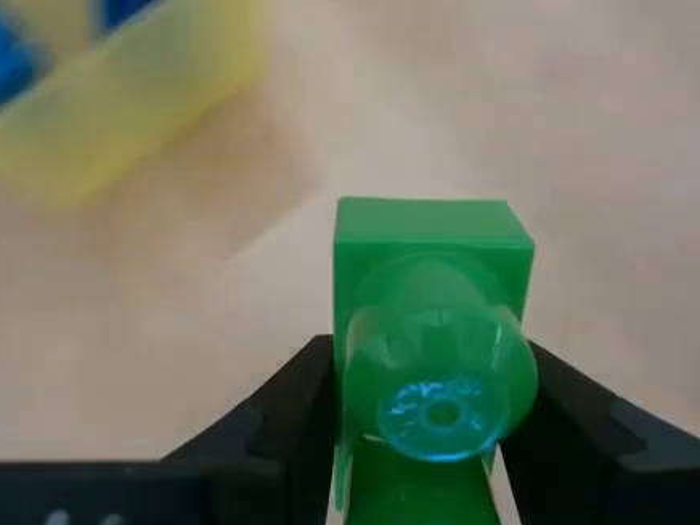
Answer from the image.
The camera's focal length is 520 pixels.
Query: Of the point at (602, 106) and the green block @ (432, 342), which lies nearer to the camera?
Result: green block @ (432, 342)
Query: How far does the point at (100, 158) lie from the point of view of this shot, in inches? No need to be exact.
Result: 7
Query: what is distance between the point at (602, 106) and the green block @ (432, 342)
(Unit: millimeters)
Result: 180
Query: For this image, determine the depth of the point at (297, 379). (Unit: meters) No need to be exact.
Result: 0.08
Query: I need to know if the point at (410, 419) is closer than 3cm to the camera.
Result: nope
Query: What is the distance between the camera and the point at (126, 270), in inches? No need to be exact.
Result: 8
